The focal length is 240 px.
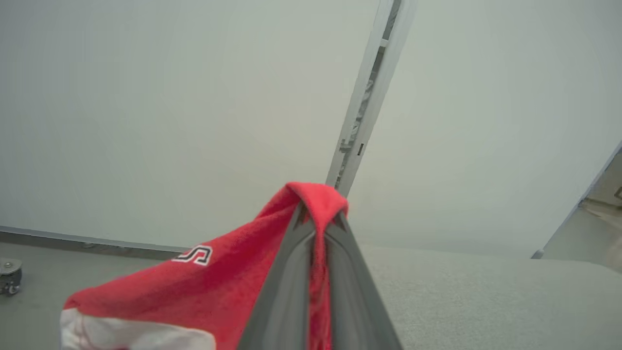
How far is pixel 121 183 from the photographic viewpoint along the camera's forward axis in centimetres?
61.2

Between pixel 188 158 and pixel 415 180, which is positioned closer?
pixel 188 158

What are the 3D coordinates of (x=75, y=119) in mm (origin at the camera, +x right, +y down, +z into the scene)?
(-546, -126, 532)

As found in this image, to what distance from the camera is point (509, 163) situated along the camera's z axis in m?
0.730

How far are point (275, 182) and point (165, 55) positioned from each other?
389 mm

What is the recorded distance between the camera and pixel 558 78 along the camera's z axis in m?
0.625

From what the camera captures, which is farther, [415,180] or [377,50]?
[415,180]

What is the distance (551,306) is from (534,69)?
0.574 metres

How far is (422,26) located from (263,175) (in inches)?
20.93

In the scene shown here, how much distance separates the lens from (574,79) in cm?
63.1

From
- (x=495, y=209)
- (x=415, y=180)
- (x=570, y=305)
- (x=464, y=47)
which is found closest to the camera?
(x=570, y=305)

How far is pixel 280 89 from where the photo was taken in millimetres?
569

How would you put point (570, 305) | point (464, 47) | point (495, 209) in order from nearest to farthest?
point (570, 305) → point (464, 47) → point (495, 209)

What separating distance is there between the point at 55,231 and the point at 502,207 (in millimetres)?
1412

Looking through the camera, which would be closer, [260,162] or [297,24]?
[297,24]

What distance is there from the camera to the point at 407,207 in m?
0.762

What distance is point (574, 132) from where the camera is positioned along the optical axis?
0.708m

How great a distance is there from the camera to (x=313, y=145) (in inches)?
25.27

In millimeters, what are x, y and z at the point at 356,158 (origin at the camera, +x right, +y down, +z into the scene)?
(131, -43, 675)

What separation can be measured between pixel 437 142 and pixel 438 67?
201 mm

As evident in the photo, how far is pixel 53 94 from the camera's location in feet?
1.650

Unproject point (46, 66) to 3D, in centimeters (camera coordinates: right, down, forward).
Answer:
(-56.4, -22.9, 47.6)

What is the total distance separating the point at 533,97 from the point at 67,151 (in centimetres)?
122.9
